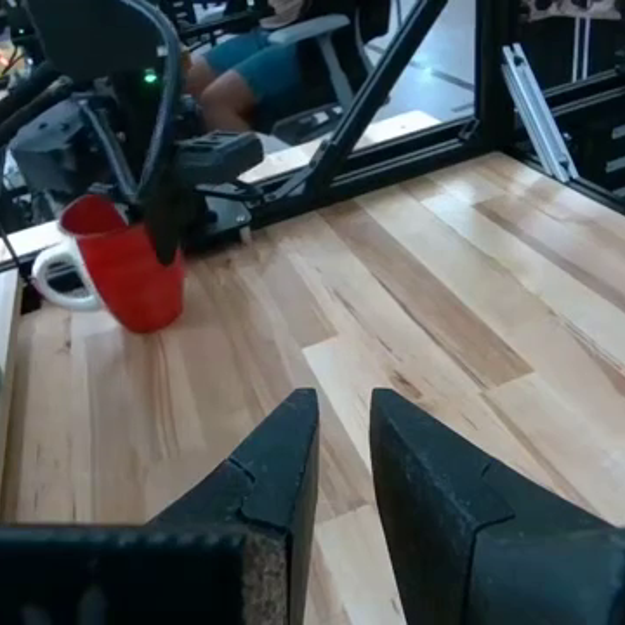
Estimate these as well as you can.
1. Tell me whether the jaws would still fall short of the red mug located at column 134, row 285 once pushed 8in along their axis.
yes
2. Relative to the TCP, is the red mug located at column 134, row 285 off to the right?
no
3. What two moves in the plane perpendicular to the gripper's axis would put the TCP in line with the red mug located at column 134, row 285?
5.7in left, then 3.0in down
